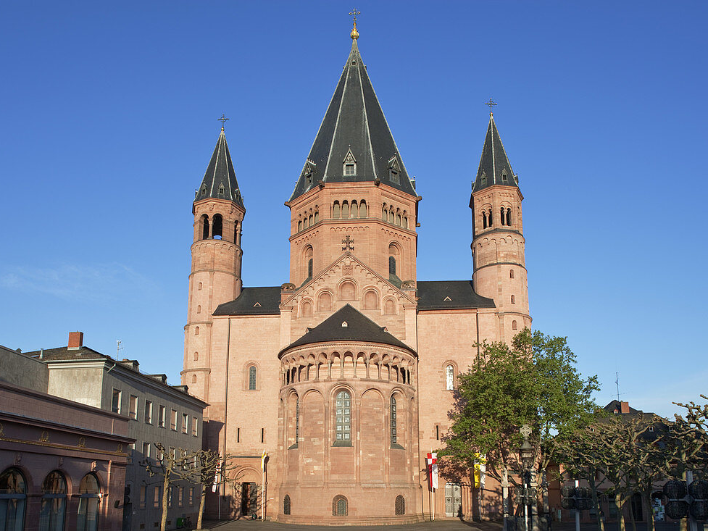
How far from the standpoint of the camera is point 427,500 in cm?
5565

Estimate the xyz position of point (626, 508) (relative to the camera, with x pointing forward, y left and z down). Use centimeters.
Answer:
(6603, -2478, 2214)

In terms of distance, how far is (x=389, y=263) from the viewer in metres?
65.3

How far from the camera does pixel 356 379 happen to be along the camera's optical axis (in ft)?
169

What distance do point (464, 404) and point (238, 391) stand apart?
18.7 meters

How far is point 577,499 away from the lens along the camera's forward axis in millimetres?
30861

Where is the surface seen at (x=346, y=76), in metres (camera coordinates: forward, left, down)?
(71.82, 0.78, -18.66)

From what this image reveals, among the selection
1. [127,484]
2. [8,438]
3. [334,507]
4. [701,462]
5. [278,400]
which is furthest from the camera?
[278,400]

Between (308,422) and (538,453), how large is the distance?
16.0m

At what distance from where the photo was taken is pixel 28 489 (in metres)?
26.7

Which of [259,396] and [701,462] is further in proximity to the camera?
[259,396]

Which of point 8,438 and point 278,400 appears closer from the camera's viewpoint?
point 8,438

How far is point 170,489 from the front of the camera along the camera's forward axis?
46.8 metres

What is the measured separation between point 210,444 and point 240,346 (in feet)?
27.4

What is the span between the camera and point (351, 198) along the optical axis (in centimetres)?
6469

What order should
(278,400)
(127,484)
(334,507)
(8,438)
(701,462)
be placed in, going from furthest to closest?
(278,400) → (334,507) → (127,484) → (701,462) → (8,438)

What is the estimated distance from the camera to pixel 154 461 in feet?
144

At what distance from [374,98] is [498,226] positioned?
18.6 metres

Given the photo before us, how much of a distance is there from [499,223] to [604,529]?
32584 millimetres

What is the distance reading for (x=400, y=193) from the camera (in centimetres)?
6672

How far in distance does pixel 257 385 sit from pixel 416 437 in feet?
46.5

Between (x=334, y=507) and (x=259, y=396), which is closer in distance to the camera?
(x=334, y=507)

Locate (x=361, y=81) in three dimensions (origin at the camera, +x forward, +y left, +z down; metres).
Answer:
(71.12, -0.78, -17.99)
